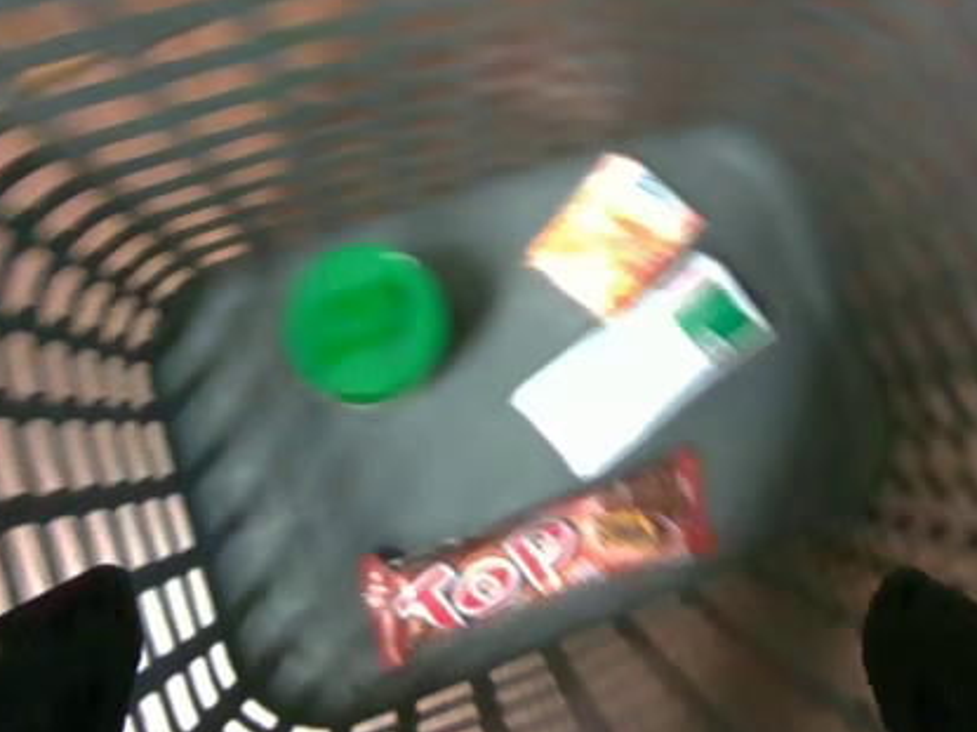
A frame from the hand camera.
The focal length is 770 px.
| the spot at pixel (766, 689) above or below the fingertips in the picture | below |
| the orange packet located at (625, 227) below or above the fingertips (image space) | above |
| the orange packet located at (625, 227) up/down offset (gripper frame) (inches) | down 1.9 |
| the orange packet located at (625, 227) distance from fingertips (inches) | 12.3 |
